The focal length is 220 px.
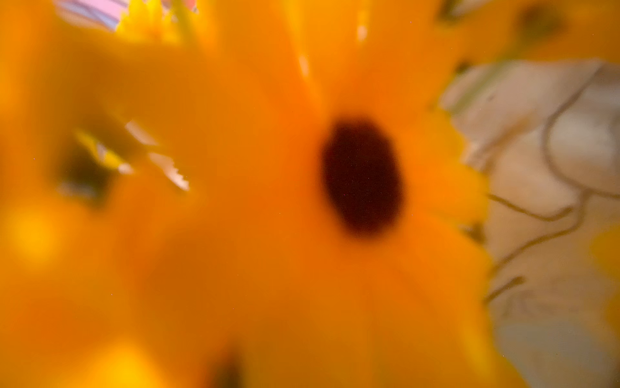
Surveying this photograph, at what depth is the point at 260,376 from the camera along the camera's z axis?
79 millimetres

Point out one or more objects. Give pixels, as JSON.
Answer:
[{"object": "blurred sunflower", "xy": [362, 175]}]

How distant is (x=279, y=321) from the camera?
94 millimetres
